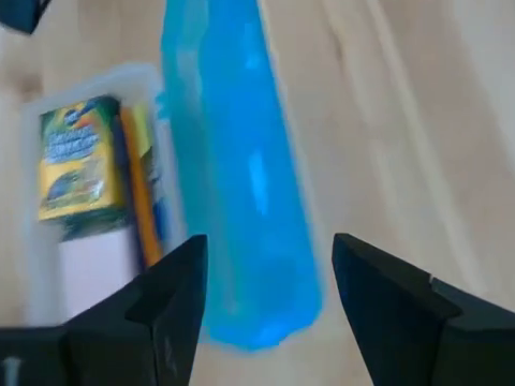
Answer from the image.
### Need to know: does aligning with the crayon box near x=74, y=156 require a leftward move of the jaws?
yes

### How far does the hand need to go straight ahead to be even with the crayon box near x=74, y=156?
18.0 cm

